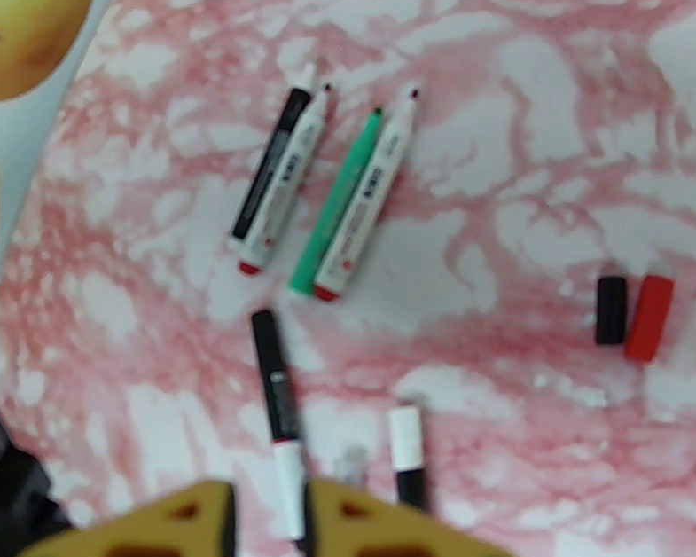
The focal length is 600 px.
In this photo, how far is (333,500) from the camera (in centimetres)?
8.4

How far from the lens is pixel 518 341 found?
0.28 m

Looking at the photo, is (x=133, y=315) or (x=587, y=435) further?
(x=133, y=315)

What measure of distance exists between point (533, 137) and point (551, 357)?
0.373ft

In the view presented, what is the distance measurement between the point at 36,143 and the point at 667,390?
0.68 m

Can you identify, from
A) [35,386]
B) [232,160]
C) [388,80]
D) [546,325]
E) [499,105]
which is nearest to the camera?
[546,325]

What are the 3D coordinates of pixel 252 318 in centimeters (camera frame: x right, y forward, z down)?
(-5.6, 35.0, 2.4)

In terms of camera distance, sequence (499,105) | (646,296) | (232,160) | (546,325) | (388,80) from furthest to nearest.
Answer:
(232,160)
(388,80)
(499,105)
(546,325)
(646,296)

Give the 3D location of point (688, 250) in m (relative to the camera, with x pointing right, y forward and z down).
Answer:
(0.162, 0.243, -0.008)

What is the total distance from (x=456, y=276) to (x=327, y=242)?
0.248 ft

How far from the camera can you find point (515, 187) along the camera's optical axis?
0.30 metres

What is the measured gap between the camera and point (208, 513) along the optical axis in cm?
7.8

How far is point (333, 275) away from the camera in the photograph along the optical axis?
325 millimetres

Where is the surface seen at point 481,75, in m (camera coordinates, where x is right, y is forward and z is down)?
(0.078, 0.316, -0.112)

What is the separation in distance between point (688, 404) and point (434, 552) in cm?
21.6

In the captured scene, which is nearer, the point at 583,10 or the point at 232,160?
the point at 583,10

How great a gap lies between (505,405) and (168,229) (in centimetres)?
27.3

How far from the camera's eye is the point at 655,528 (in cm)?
22.3

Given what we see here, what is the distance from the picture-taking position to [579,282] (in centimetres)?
27.0

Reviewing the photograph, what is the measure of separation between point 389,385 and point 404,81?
6.99 inches

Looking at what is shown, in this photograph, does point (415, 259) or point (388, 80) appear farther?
point (388, 80)

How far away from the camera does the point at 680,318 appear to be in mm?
239

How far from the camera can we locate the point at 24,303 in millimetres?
513
